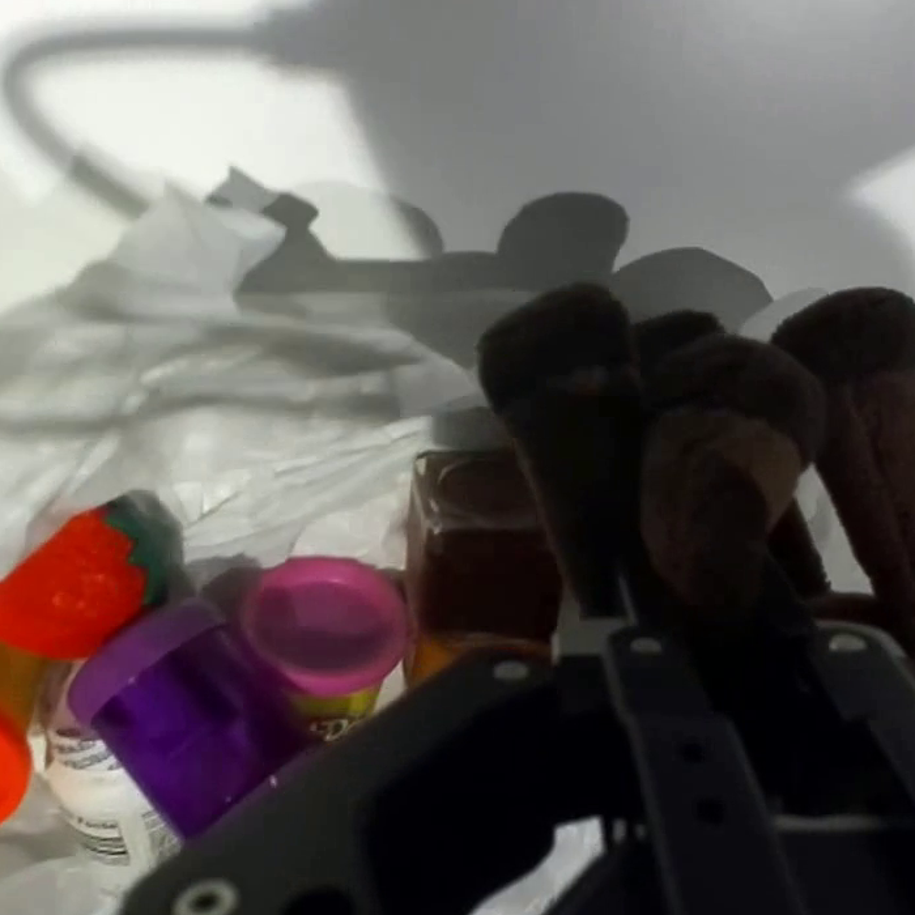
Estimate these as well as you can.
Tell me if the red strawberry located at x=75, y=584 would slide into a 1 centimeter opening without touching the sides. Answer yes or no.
No
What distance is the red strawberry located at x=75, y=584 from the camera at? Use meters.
0.260 meters
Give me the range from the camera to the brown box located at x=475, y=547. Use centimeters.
26.8 centimeters
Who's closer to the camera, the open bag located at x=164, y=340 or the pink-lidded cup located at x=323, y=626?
The open bag
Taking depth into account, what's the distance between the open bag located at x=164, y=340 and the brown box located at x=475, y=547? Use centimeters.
9.7 centimeters
